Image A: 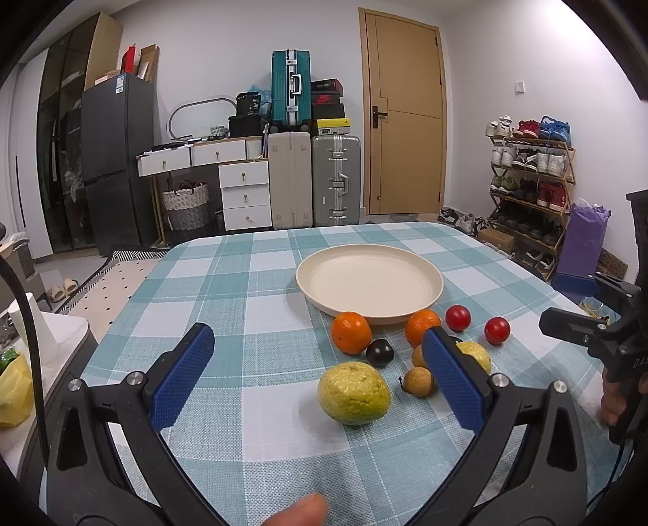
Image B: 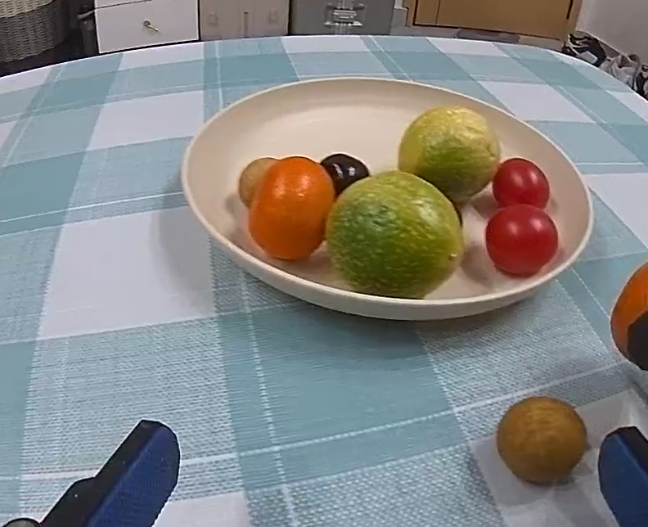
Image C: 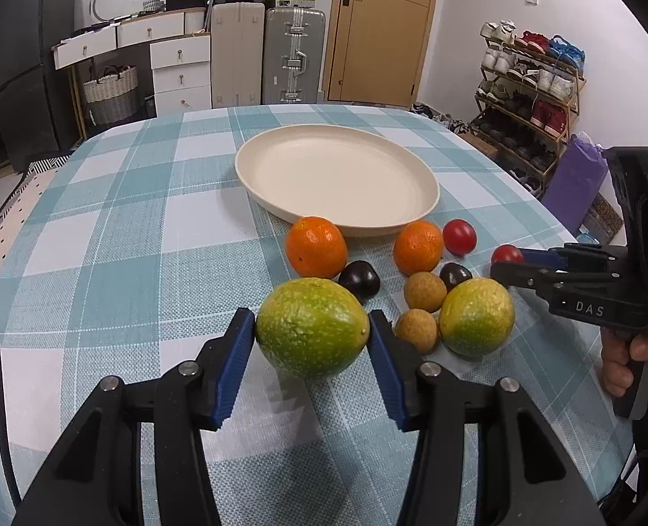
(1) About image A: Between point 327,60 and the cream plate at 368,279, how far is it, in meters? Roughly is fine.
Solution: 2.2 metres
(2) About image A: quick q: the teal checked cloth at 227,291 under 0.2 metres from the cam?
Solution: Nope
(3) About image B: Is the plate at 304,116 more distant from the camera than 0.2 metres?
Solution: Yep
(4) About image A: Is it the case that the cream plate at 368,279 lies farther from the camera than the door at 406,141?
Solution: Nope
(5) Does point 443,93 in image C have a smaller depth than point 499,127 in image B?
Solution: Nope
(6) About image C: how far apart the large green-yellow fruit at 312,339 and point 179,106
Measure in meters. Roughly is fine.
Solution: 1.7 metres
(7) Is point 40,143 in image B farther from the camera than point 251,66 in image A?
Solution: Nope
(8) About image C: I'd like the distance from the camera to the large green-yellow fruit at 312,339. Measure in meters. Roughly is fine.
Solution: 0.1 metres
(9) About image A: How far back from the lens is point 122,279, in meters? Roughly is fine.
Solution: 1.2 metres
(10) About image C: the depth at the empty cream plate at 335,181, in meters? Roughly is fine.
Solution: 0.3 metres
